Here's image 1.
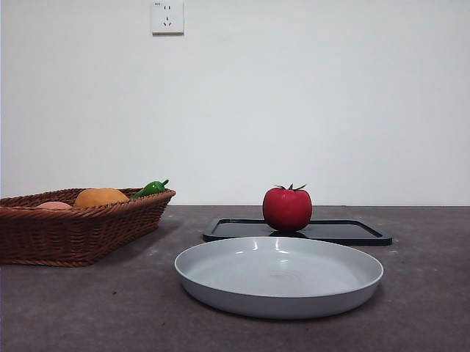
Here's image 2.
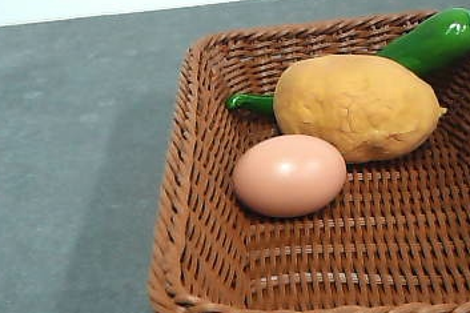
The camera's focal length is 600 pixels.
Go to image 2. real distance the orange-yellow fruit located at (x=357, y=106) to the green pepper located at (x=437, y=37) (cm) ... 8.7
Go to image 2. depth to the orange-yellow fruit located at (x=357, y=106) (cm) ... 32.8
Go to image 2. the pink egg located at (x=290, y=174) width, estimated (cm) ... 5.9
